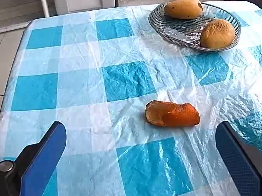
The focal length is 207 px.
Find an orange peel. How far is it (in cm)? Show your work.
Pixel: (171, 114)
Opposite edges: (145, 112), (199, 117)
Apparent span = √((199 - 145)² + (117 - 112)²) = 54 px
Actual span ≈ 5.2 cm
Distance = focal length · actual span / apparent span = 207 · 5.2 / 54 = 19.9 cm
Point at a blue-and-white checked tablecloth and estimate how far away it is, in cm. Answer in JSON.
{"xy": [107, 85], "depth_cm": 23.2}
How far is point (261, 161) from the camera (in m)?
0.069
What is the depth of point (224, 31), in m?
0.271
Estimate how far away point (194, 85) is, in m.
0.234
